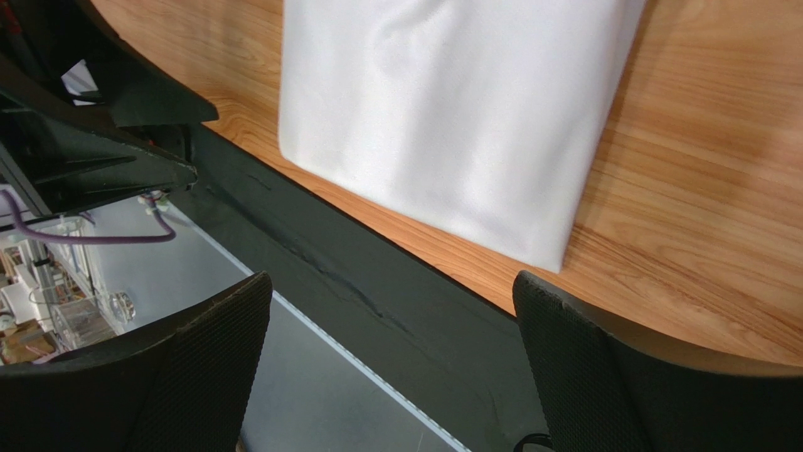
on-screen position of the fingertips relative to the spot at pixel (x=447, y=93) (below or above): below
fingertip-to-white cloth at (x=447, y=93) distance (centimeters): 10.7
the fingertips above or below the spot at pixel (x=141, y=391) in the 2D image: above
